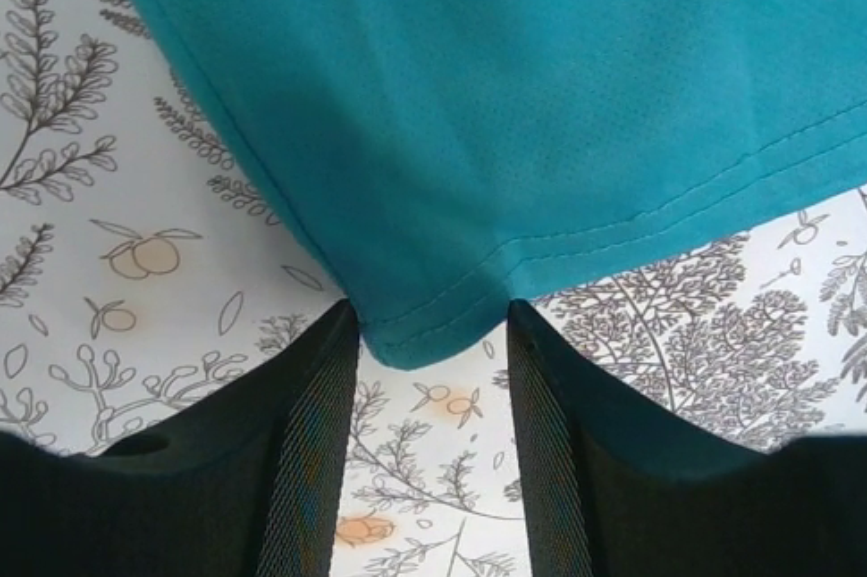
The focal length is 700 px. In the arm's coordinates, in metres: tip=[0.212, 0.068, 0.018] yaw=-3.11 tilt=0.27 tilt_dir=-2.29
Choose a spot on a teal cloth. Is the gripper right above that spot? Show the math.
Teal cloth: at (526, 41)
Where the gripper would land: (426, 298)
Error right in the picture ≈ 0.018 m
Error up in the picture ≈ 0.056 m
Picture right, in the arm's axes = (cos(yaw), sin(yaw)) = (cos(-3.11), sin(-3.11)) = (-1.000, -0.032)
Picture up, in the arm's axes = (-sin(yaw), cos(yaw)) = (0.032, -1.000)
Move = error right × picture right + error up × picture up = 0.018 × (-1.000, -0.032) + 0.056 × (0.032, -1.000) = (-0.016, -0.057) m
New position = tip + move = (0.212, 0.068) + (-0.016, -0.057) = (0.196, 0.011) m
Length of the move = √((-0.016)² + (-0.057)²) = 0.059 m
Lined up (within 0.02 m)? 0.059 ≥ 0.02, so no
